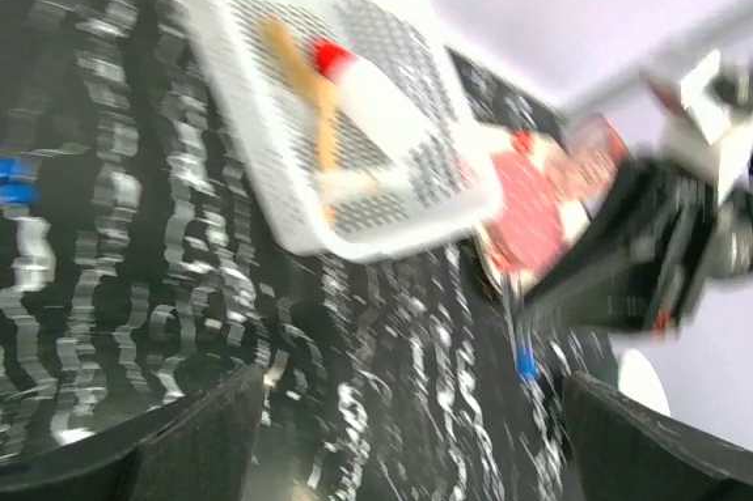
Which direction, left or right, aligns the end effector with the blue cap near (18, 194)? left
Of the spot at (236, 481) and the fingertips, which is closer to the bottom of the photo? the spot at (236, 481)
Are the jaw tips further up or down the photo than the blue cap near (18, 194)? down
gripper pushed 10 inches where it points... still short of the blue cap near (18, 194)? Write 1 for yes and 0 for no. 0
